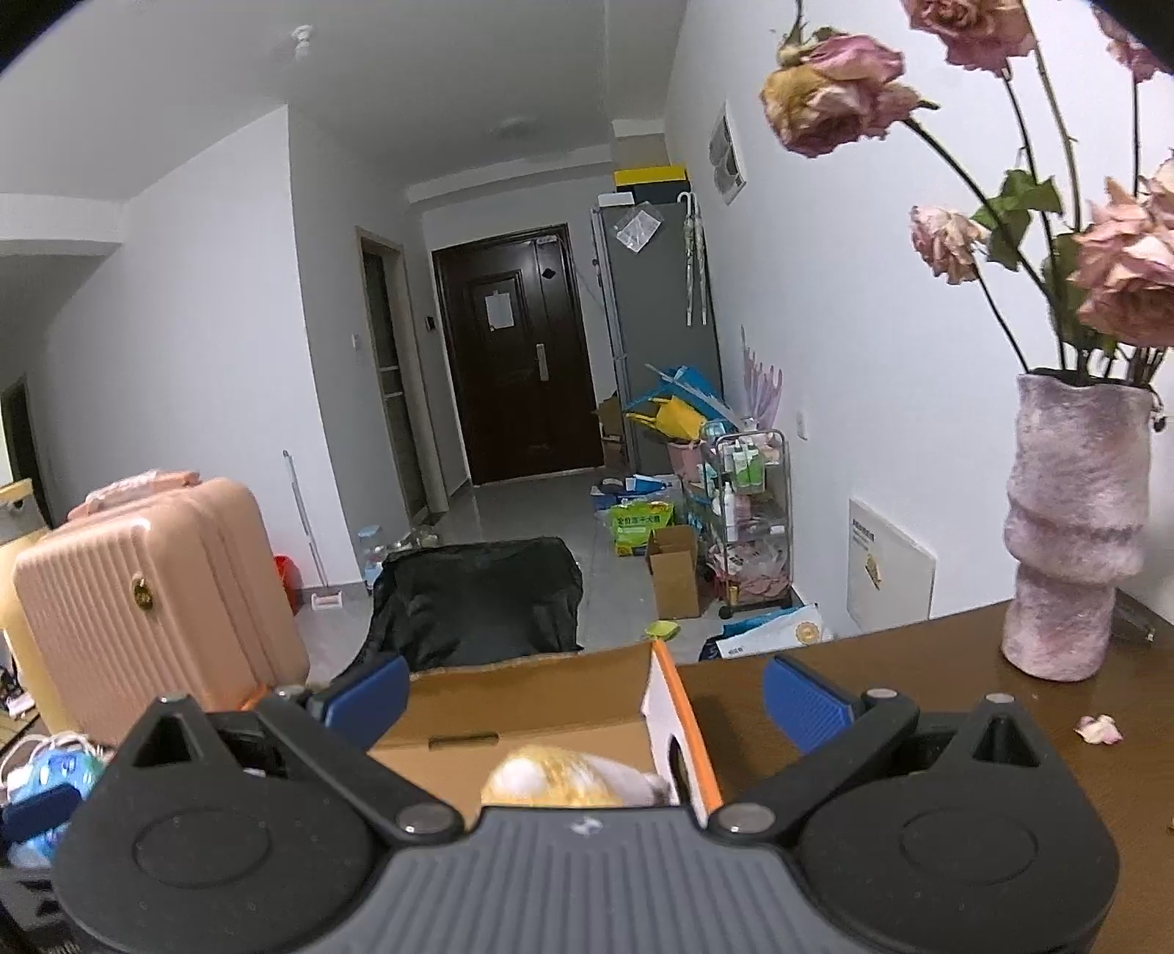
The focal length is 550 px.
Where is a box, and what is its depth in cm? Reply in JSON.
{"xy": [674, 544], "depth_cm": 209.8}
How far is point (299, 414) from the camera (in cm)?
235.4
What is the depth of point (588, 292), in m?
4.16
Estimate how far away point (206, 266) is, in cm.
207.8
